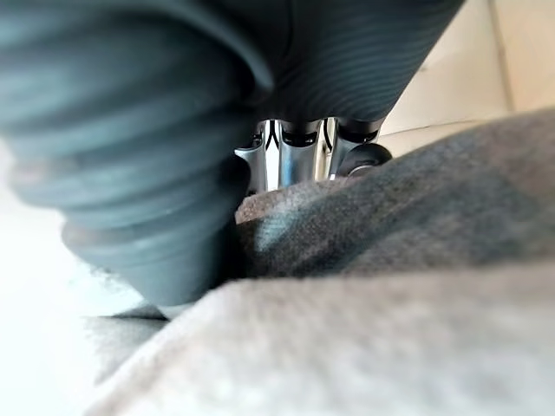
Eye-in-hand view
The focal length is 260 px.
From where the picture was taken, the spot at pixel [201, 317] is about 2.4 in away.
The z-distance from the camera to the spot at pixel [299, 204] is 3.0 in.
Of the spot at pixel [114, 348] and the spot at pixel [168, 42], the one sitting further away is the spot at pixel [114, 348].
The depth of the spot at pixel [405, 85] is 3.2 in.
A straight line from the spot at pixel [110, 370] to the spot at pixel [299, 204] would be 2.5 in long.
